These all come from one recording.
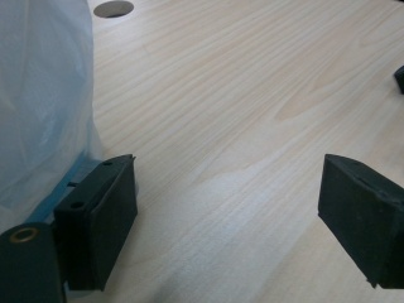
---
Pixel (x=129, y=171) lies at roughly 3.6 in from the camera.
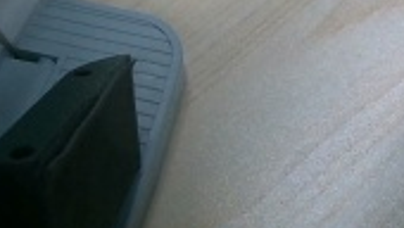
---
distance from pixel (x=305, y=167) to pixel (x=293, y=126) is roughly 0.4 in
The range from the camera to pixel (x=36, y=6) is 5.2 in.
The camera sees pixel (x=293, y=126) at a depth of 4.8 in.
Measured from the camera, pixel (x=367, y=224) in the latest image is 4.3 in away.
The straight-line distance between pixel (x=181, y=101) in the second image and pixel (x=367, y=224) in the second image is 2.1 in.
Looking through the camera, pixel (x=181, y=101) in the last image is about 5.1 in away.
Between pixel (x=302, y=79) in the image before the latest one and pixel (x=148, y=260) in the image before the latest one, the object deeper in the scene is pixel (x=302, y=79) in the image before the latest one.
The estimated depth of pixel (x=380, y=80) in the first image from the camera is 10.0 in.
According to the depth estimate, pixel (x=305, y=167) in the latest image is 4.6 in from the camera.
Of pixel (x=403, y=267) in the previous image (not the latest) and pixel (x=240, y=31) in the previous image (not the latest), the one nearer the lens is pixel (x=403, y=267) in the previous image (not the latest).
